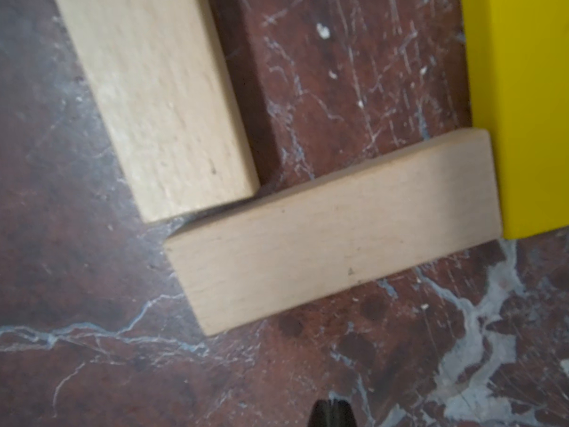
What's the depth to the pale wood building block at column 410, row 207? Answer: 8.5 cm.
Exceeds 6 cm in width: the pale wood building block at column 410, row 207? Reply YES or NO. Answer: NO.
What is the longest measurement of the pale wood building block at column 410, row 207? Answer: 8.9 cm.
